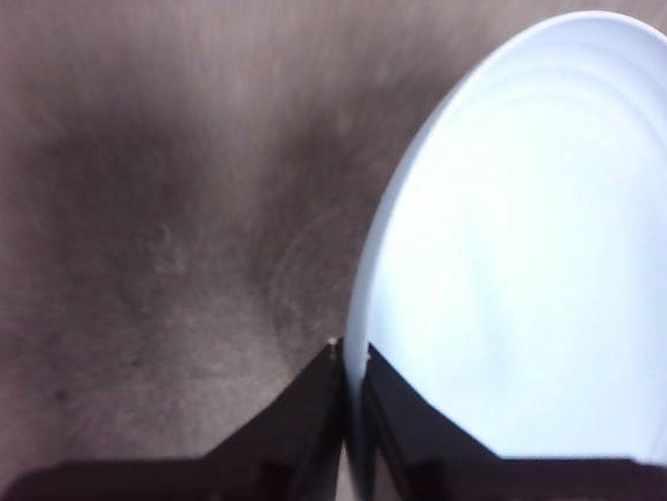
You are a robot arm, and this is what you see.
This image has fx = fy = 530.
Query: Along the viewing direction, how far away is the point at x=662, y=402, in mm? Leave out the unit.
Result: 216
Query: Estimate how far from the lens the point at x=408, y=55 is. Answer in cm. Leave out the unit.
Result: 30.4
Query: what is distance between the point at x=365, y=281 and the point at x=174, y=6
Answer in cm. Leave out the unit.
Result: 21.7
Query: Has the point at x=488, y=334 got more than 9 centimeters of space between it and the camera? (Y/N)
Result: Y
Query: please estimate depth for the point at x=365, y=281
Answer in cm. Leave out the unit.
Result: 12.1
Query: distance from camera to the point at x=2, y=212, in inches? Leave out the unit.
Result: 8.9
